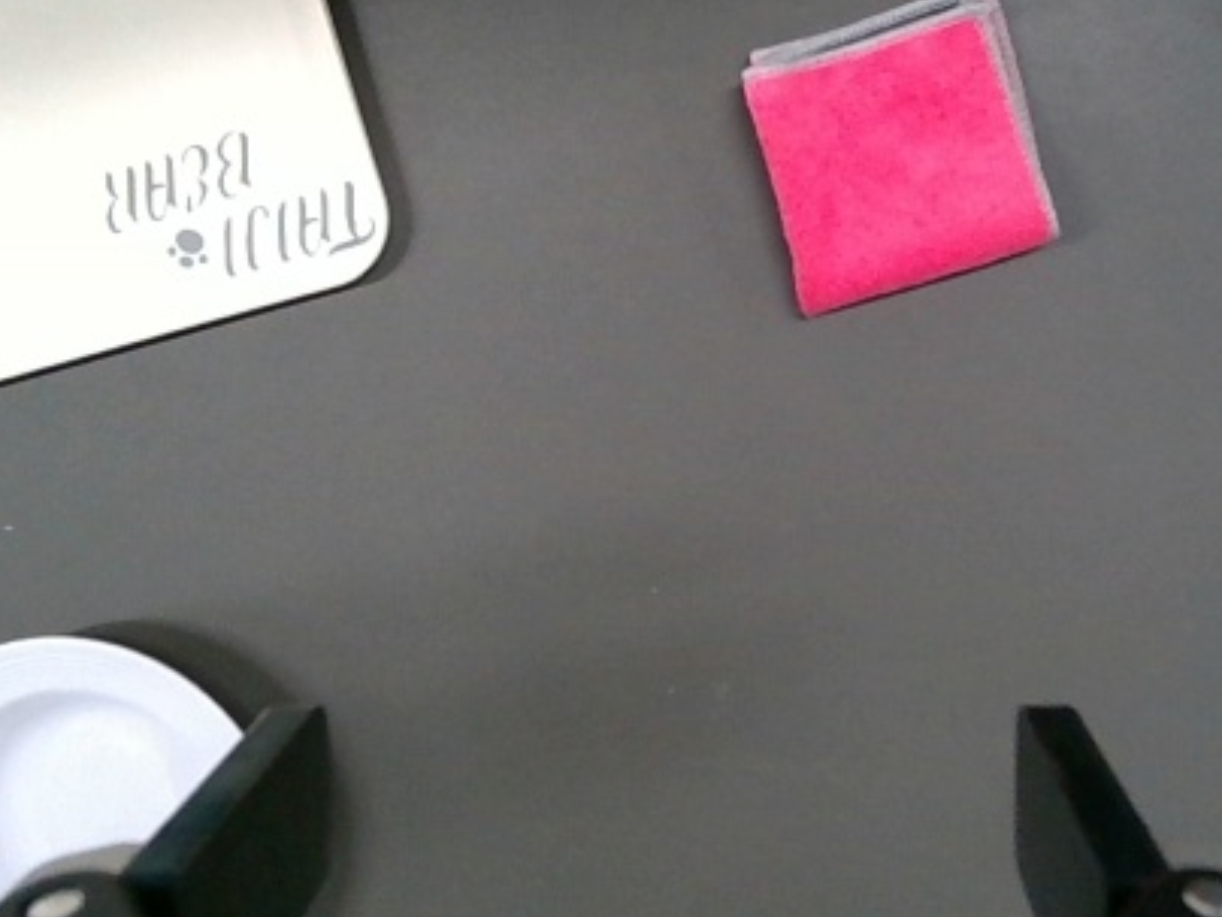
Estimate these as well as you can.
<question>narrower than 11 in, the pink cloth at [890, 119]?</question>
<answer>Yes</answer>
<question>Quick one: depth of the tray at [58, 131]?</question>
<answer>0.576 m</answer>
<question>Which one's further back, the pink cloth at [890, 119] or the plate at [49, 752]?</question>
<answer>The plate</answer>
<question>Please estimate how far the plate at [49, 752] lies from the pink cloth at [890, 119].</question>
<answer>0.545 m</answer>
